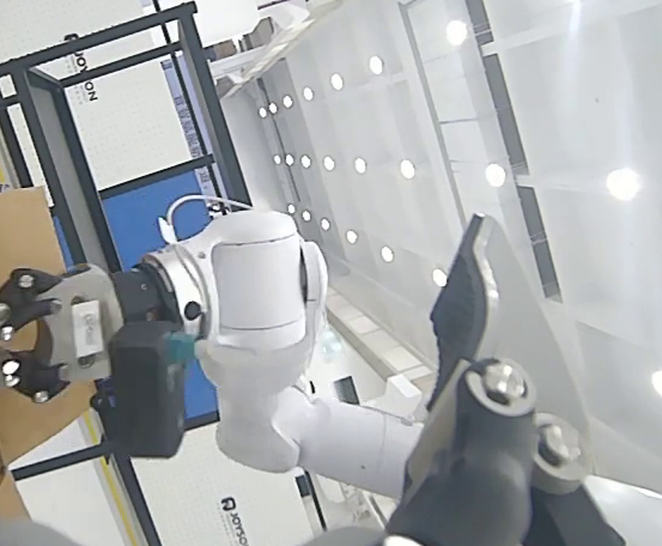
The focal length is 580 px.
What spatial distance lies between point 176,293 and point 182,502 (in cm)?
335.9

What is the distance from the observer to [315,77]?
6.764 meters

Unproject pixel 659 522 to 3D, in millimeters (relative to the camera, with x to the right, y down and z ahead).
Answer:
(239, 183, 501)

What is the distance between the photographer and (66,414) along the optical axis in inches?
20.58

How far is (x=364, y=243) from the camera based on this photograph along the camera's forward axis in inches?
286.93

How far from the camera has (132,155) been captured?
3.070 meters

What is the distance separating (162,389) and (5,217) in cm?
28.4

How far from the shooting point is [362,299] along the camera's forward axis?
24.259ft

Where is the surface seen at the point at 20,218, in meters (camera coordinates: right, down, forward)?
(-0.284, -0.047, 0.486)

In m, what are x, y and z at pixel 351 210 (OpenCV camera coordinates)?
(0.246, -0.766, 7.212)

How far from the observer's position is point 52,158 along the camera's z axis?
99.6 centimetres

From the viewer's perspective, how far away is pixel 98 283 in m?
0.360

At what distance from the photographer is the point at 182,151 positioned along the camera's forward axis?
312.6cm

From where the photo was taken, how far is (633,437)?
18.589 feet
